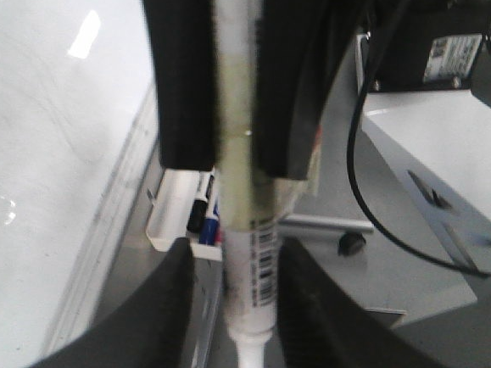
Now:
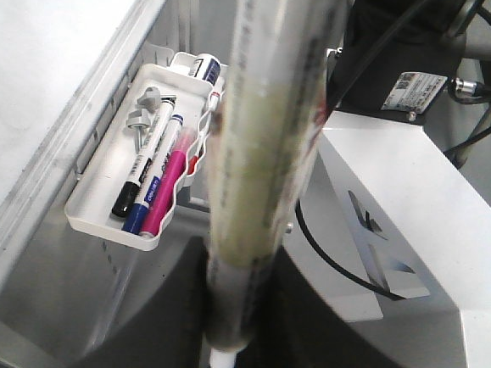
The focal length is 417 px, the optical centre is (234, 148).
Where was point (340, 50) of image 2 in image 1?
[370, 34]
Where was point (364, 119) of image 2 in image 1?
[408, 97]
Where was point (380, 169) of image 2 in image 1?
[435, 142]
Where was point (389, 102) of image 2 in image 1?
[429, 73]
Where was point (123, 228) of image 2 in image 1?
[199, 242]
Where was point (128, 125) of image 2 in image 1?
hidden
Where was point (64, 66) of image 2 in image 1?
[121, 104]
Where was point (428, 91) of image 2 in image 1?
[466, 53]
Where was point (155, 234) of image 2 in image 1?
hidden
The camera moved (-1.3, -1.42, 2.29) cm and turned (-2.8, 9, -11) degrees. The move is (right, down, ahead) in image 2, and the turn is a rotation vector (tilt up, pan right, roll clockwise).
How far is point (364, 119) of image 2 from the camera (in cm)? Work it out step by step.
Match in image 1: (408, 97)
Lens distortion: small
Without the rotation = (408, 97) rotated by (2.8, -9, 11) degrees = (344, 106)
Disparity in x = 344 − 364 = -20 px
Pixels from centre = 344 − 234 = 110 px
Depth = (focal length × move right − pixels from centre × move ahead) / disparity = (417 × (-1.3) − 110 × 2.29) / (-20) = (-542.1 − 251.9) / (-20) = -794 / (-20) = 39.7 cm
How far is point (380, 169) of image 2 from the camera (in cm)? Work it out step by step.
Match in image 1: (435, 142)
Lens distortion: small
Without the rotation = (435, 142) rotated by (2.8, -9, 11) degrees = (359, 153)
Disparity in x = 359 − 380 = -21 px
Pixels from centre = 359 − 234 = 125 px
Depth = (focal length × move right − pixels from centre × move ahead) / disparity = (417 × (-1.3) − 125 × 2.29) / (-21) = (-542.1 − 286.25) / (-21) = -828.35 / (-21) = 39.4 cm
